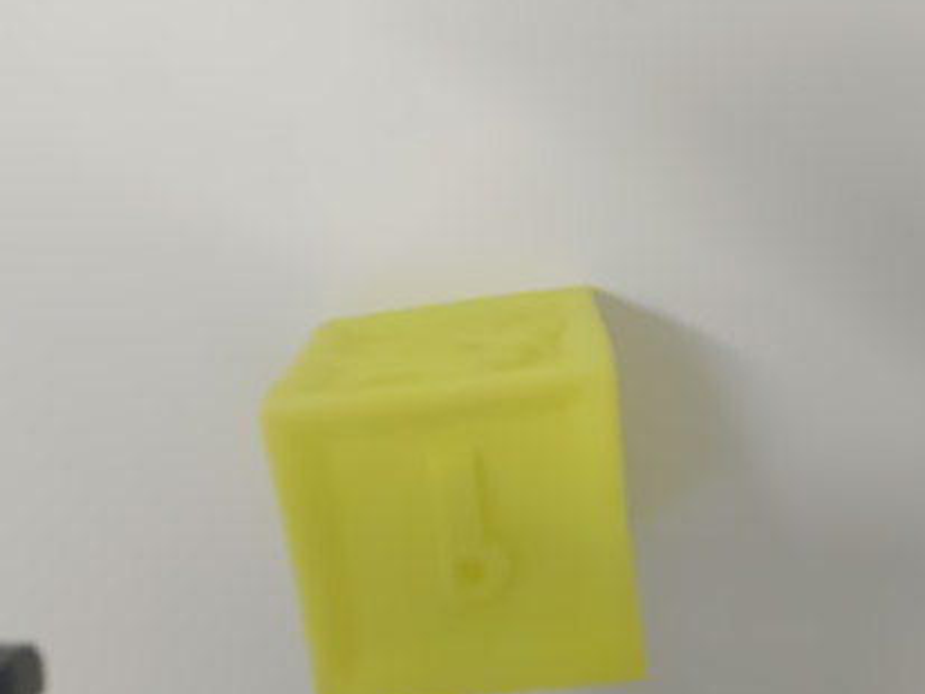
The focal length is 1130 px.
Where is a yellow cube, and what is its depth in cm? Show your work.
Position in the image: (442, 437)
Opposite edges: (286, 517), (620, 482)
Apparent size = √((620 − 286)² + (517 − 482)²) = 336 px
True size ≈ 5.1 cm
Distance = focal length × true size / apparent size = 1130 × 5.1 / 336 = 17.2 cm
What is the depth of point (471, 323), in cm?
20.0
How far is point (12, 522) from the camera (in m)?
0.227
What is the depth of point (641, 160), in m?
0.209
